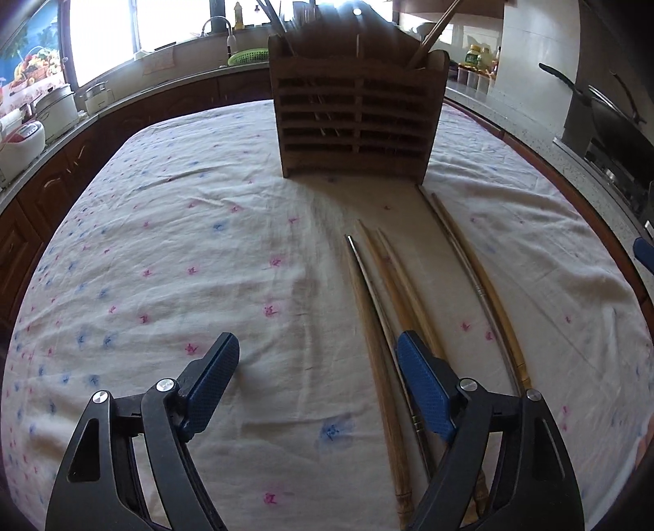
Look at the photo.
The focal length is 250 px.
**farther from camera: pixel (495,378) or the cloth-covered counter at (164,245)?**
the cloth-covered counter at (164,245)

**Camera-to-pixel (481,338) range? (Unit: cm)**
about 12.3 centimeters

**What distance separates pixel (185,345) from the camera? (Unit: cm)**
about 12.3 centimeters

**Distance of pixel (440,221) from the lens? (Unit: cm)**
about 18.8 centimeters

